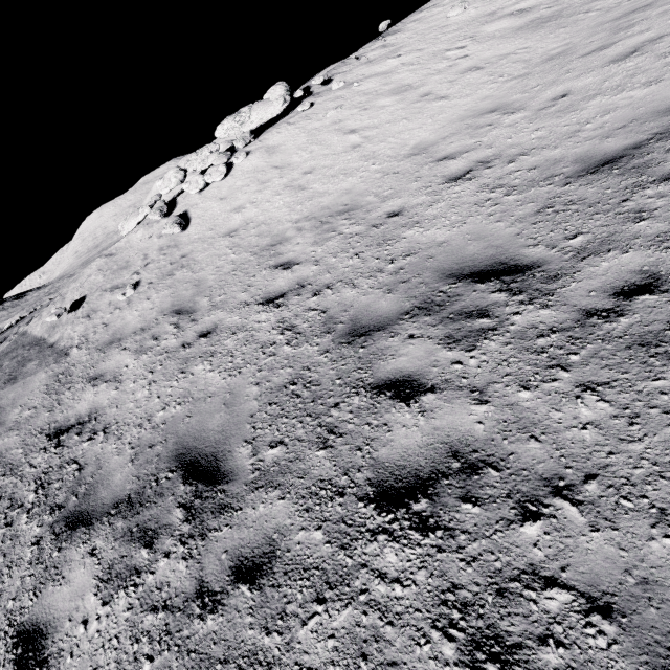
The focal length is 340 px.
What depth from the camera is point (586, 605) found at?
1773 mm

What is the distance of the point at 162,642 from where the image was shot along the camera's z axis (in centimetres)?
255

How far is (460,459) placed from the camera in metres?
2.62

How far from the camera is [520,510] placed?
7.24 feet

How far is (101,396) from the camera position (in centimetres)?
584

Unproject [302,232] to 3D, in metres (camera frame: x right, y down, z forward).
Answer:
(-0.73, -2.27, 7.46)

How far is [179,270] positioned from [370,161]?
5.60m

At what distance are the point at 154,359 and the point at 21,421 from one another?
9.12 feet

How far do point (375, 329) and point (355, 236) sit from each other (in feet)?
9.16

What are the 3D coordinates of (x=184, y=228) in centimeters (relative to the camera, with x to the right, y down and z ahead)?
(-467, -331, 1042)

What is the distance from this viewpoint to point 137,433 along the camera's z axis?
4793 mm

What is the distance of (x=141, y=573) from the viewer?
307 cm

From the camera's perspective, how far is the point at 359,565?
2.36 m

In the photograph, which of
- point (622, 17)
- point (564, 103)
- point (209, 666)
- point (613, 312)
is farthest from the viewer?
point (622, 17)

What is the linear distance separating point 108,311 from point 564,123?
10548 mm

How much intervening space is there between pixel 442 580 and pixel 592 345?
7.29ft

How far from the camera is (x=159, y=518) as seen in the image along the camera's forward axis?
346 centimetres

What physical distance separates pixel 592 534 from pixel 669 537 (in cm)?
35

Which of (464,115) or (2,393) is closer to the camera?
(2,393)

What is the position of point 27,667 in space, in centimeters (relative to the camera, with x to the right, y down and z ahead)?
(-265, 287, 289)

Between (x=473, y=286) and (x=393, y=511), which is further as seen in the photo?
(x=473, y=286)

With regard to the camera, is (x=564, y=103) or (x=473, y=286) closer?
(x=473, y=286)

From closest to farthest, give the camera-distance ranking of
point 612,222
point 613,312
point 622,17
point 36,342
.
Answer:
point 613,312 → point 612,222 → point 622,17 → point 36,342
